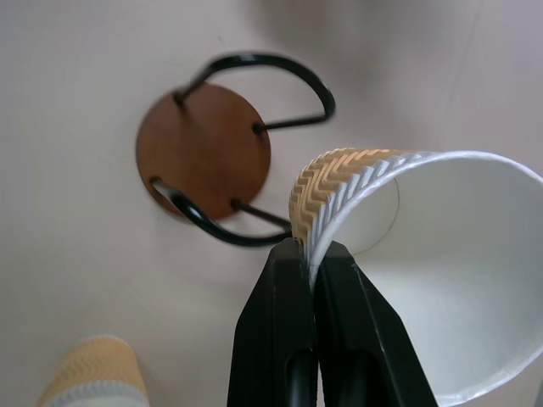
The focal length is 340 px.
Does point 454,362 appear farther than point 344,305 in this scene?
Yes

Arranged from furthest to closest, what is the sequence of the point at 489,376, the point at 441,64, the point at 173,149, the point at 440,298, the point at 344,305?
the point at 441,64
the point at 173,149
the point at 440,298
the point at 489,376
the point at 344,305

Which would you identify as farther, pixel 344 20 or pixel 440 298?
pixel 344 20

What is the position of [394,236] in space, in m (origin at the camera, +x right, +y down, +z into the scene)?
(0.054, 0.015, 0.142)

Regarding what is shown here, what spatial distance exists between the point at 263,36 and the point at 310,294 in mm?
258

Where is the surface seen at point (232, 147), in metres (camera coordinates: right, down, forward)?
(-0.028, -0.044, 0.271)

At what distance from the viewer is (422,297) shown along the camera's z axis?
0.120 meters

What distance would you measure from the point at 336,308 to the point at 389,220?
9.0 cm

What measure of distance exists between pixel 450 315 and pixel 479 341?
1.2 centimetres

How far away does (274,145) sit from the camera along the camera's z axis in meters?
0.296

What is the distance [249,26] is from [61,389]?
0.923ft

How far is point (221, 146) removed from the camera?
266 millimetres

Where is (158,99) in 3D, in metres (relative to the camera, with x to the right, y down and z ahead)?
(-0.079, -0.075, 0.243)

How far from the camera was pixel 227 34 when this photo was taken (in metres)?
0.261

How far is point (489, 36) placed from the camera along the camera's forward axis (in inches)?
15.09

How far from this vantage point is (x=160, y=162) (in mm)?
250

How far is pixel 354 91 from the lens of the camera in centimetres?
31.8

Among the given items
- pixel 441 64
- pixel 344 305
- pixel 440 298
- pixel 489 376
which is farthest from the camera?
pixel 441 64

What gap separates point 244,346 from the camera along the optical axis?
0.200 feet

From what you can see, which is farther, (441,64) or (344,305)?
(441,64)

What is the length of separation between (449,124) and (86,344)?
416 millimetres

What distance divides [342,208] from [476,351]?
0.067 metres

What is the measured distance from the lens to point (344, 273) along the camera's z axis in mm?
71
